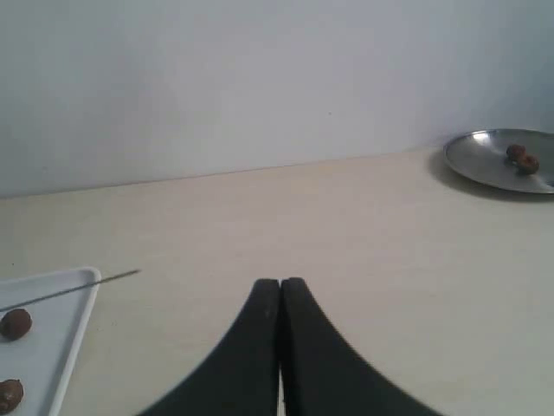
1. how far is the metal skewer seen at column 133, row 272 off the gripper centerline, left or right, in inches? Roughly is fine. Spell it out.
Six inches to the left.
2. Move the end effector until it points at the white tray seen at column 41, row 359 — how far in each direction, sideways and vertical, in inches? Roughly is fine. Spell it out.
Eight inches to the left / eight inches down.
3. What's the forward offset of the metal skewer seen at column 133, row 272 from the fingertips along the tool axis, in inches? Roughly is fine. Spell it out.
Thirteen inches.
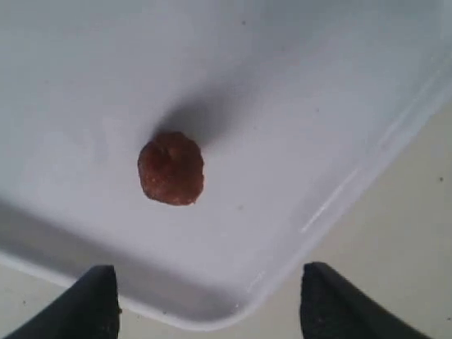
4. Move the end effector until it points at the white tray seen at column 299, row 94 — how far in each direction, sideways and vertical, in inches? Roughly is fine. Spell it out.
One inch to the right / two inches up.
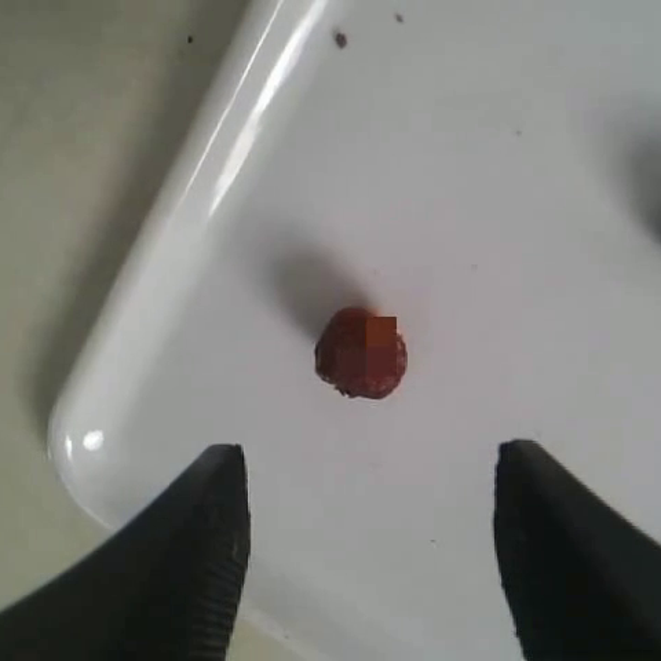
5. Move the end effector until it points at the white tray seen at column 482, row 168 — how far in each direction, sideways and vertical, in inches? Roughly is fine. Spell it out.
One inch to the right / two inches up.
